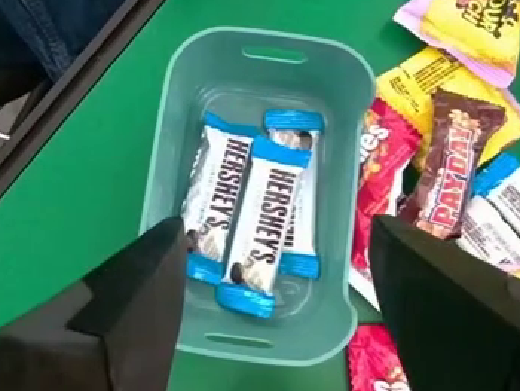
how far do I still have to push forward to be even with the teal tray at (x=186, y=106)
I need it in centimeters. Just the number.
16.7
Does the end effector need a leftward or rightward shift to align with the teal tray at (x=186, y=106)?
left
